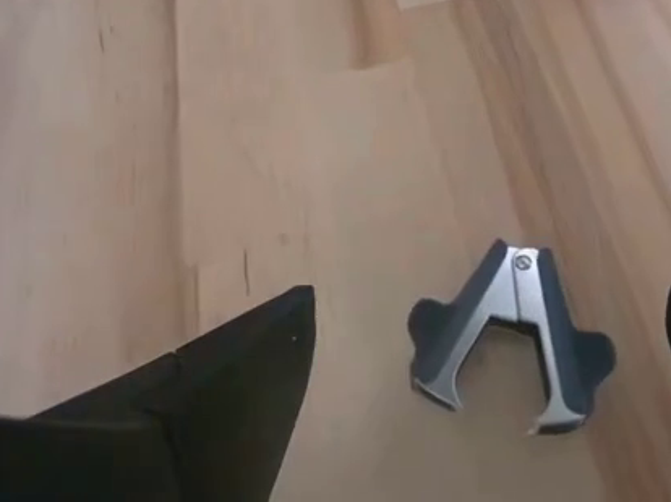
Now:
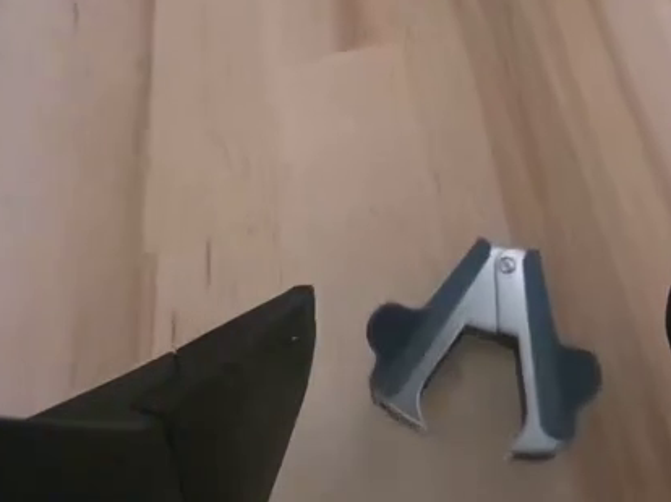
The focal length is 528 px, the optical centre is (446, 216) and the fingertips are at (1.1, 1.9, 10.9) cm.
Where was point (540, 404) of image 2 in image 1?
[561, 383]
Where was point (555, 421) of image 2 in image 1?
[575, 398]
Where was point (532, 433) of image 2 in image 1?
[556, 409]
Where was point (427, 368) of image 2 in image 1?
[459, 356]
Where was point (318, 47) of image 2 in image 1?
[334, 65]
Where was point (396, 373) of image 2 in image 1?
[432, 361]
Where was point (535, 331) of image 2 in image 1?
[552, 319]
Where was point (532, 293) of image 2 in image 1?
[547, 287]
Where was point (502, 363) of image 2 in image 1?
[524, 349]
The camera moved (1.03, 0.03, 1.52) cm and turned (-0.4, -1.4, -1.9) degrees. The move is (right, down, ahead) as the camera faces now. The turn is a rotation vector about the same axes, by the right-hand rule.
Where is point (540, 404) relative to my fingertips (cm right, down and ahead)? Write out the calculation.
Match in image 1: (561, 383)
Lens distortion: small
With the camera's turn undone = (561, 383) rotated by (0.4, 1.4, 1.9) degrees = (569, 384)
Shift in x = 569 - 540 = 29 px
Pixels from centre = 569 - 446 = 123 px
Depth = (focal length * move right - pixels from centre * move ahead) / shift = (528 * 1.03 - 123 * 1.52) / 29 = (543.84 - 186.96) / 29 = 356.88 / 29 = 12.3 cm
Right of the camera = (x - centre x) * depth / focal length = (540 - 446) * 12.3 / 528 = 2.2 cm
Down from the camera = (y - centre y) * depth / focal length = (404 - 216) * 12.3 / 528 = 4.4 cm
Offset = (right, down, depth) - fingertips = (2.2, 4.4, 12.3) - (1.1, 1.9, 10.9) = (1.1, 2.5, 1.4) cm
Between the fingers? no
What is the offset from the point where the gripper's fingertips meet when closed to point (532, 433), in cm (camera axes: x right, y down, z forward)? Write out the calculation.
Match in image 1: (556, 409)
Lens distortion: small
With the camera's turn undone = (556, 409) rotated by (0.4, 1.4, 1.9) degrees = (563, 410)
Shift in x = 563 - 532 = 31 px
Pixels from centre = 563 - 446 = 117 px
Depth = (focal length * move right - pixels from centre * move ahead) / shift = (528 * 1.03 - 117 * 1.52) / 31 = (543.84 - 177.84) / 31 = 366 / 31 = 11.8 cm
Right of the camera = (x - centre x) * depth / focal length = (532 - 446) * 11.8 / 528 = 1.9 cm
Down from the camera = (y - centre y) * depth / focal length = (433 - 216) * 11.8 / 528 = 4.8 cm
Offset = (right, down, depth) - fingertips = (1.9, 4.8, 11.8) - (1.1, 1.9, 10.9) = (0.8, 2.9, 0.9) cm
Between the fingers? no
